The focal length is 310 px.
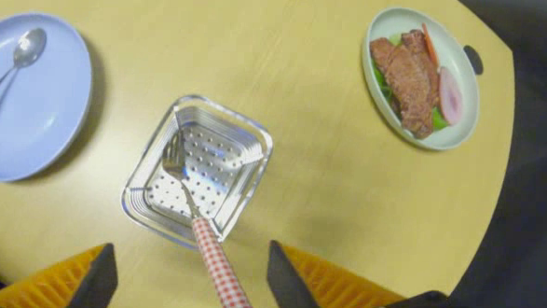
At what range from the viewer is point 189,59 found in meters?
0.302

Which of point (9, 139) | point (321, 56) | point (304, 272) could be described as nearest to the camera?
point (304, 272)

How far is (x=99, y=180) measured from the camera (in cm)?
26.6

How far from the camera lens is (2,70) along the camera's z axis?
235 mm

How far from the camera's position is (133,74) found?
28.5cm

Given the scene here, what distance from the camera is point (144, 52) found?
29.0 cm

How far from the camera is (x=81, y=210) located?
0.849 ft

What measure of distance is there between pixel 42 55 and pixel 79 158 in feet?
0.480

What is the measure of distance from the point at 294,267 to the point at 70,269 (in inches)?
3.88

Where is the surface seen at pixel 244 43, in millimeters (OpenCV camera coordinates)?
(-28, -140, 319)

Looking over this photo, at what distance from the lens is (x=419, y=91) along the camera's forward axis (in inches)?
12.57

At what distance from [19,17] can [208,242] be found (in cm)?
34.0

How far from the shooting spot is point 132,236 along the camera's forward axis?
27.0cm

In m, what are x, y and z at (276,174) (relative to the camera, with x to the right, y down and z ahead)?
(0.003, 0.023, 0.311)

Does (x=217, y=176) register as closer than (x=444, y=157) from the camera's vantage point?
Yes

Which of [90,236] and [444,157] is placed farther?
[444,157]

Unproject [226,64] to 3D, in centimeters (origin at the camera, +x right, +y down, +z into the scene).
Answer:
(-4.7, -10.9, 31.1)

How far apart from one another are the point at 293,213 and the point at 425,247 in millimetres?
204

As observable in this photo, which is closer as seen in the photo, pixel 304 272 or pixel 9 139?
pixel 304 272

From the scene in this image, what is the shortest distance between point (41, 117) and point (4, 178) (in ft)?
0.286

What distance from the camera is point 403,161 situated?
35.1 cm

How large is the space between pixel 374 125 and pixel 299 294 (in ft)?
0.910

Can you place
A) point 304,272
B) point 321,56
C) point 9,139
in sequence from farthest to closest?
point 321,56, point 9,139, point 304,272
